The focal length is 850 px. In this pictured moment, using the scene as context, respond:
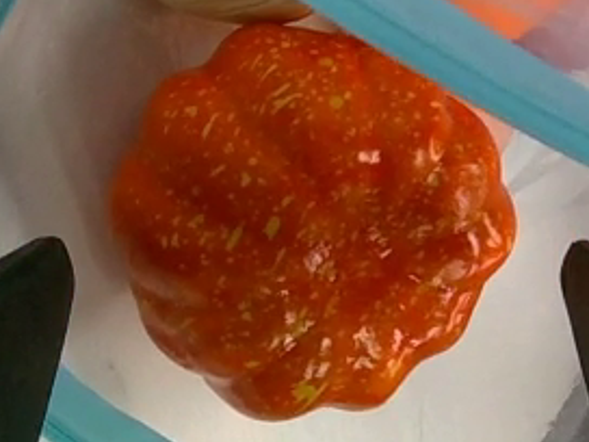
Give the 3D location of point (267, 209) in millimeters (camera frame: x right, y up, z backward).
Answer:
(-5, 2, -150)

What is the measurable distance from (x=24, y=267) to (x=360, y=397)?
0.069 meters

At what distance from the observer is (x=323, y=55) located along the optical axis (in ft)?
0.514

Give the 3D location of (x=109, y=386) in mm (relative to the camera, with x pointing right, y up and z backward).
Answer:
(-41, -36, -192)

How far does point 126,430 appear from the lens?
0.637 ft

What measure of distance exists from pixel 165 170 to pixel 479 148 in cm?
6.0

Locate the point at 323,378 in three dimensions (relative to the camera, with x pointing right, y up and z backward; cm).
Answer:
(0.6, -2.9, -15.9)

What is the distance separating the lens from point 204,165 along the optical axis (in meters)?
0.153

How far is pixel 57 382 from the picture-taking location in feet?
0.586

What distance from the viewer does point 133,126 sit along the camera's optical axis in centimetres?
18.4

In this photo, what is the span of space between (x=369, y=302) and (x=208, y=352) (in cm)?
3.1

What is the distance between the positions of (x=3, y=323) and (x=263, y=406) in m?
0.056

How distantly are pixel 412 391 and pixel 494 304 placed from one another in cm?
7.1

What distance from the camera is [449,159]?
158 millimetres

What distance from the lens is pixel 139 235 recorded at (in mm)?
157

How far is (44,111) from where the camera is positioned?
0.166 metres

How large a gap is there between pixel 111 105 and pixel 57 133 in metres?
0.015

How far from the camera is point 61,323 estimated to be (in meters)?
0.146
